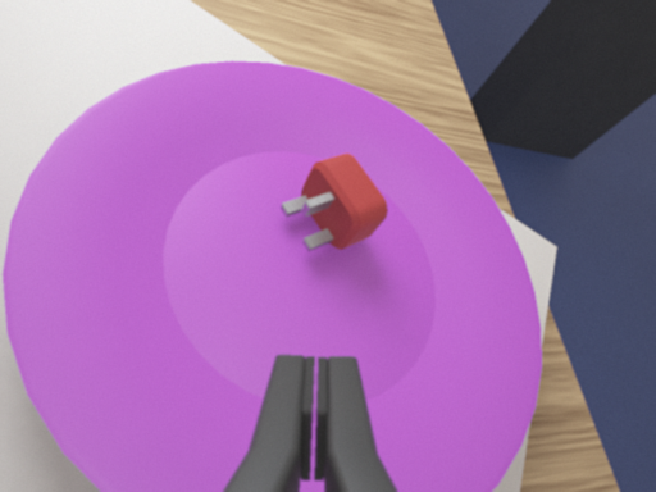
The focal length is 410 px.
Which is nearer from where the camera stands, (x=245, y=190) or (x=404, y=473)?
(x=404, y=473)

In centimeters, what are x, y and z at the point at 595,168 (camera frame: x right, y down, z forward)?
(130.2, -37.8, 201.8)

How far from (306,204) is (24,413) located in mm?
132

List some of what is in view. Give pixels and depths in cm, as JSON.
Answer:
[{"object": "plate", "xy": [227, 283], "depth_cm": 19.0}, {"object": "plug", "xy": [340, 203], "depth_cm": 19.8}]

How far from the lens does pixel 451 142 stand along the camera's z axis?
1.019 ft

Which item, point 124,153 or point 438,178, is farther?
point 438,178

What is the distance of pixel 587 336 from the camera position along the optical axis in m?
1.434

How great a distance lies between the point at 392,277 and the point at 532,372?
0.269 feet

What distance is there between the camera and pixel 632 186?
2.060 meters

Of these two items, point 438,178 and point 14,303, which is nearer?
point 14,303

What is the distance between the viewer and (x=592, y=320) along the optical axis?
1481 millimetres

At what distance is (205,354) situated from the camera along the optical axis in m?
0.171

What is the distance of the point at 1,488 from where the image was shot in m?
0.133

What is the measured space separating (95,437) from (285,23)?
293 millimetres

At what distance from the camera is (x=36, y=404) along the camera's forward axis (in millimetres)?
129

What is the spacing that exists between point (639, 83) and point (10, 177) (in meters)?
2.039

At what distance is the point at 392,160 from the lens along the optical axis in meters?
0.261

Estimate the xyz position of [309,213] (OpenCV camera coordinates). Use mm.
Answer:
(-9, -16, 197)
